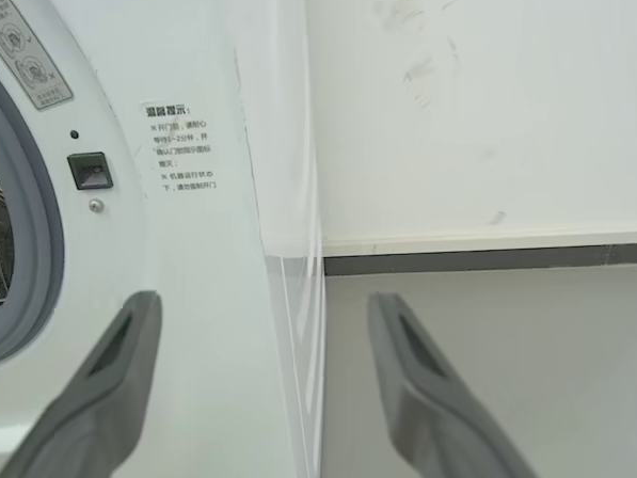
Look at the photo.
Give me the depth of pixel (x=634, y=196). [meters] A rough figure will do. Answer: 0.93 meters or so.
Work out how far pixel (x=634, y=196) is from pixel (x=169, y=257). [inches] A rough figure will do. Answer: I get 35 inches.
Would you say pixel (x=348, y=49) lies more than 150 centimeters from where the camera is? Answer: No.
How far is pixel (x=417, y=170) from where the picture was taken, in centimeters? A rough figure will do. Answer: Close to 93 centimeters.
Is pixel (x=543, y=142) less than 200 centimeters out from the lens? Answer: Yes.
